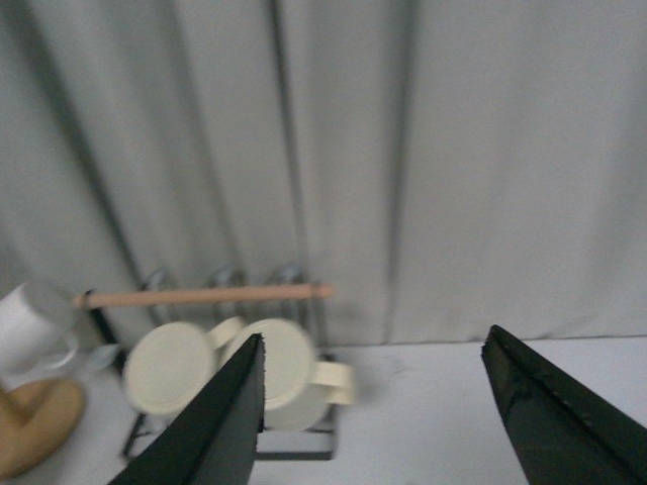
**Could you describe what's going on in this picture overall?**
A pale tabletop stands in front of a light grey curtain. Two cream mugs rest in a dark rack with a wooden rail, and a white mug is by a round wooden base at the left edge. Two dark gripper fingers reach in from the bottom of the view.

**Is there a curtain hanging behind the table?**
Yes, a pale grey curtain hangs behind it.

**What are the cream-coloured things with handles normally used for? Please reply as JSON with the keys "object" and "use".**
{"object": "mug", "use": "drinking hot beverages such as coffee or tea"}

**Compared with the spot at column 531, row 282, is the curtain @ column 485, row 152 closer to the camera?**
Yes

**Say the depth of the spot at column 499, row 359. I need it in centimetres.**
9.3 centimeters

